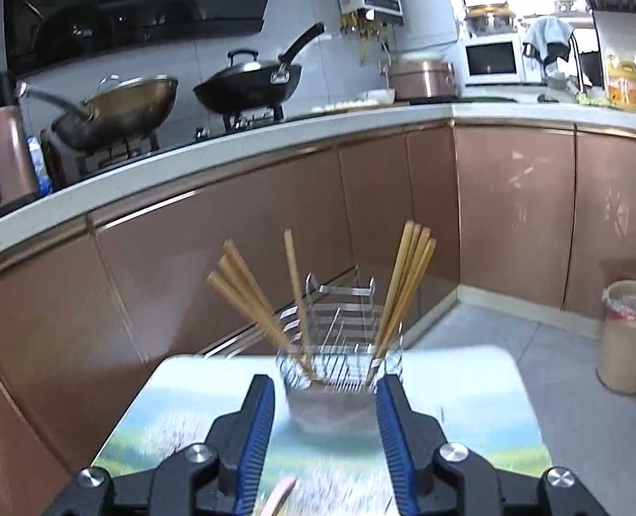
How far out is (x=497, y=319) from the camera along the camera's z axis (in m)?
1.299

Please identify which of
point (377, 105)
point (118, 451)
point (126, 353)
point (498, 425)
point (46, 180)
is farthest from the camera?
point (377, 105)

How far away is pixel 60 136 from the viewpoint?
0.656 m

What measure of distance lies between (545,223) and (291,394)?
3.525 ft

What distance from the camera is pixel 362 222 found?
0.948m

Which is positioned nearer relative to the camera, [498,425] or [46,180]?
[498,425]

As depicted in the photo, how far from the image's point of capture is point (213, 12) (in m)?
1.001

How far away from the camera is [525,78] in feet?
4.286

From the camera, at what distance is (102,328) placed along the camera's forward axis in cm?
54.1

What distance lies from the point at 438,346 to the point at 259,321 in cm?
99.7

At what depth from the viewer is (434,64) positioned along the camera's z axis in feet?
4.685

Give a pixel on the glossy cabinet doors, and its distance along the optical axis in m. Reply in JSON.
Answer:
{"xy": [624, 219], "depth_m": 0.842}

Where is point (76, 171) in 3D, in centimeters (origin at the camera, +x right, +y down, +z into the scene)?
(-69.8, -26.5, 88.2)

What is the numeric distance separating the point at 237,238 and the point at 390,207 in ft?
1.621

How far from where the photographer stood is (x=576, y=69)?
3.543 feet

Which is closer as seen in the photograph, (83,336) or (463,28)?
(83,336)

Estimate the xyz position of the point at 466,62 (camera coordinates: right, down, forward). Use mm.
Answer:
(713, -969, 1506)

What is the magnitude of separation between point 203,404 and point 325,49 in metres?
1.520
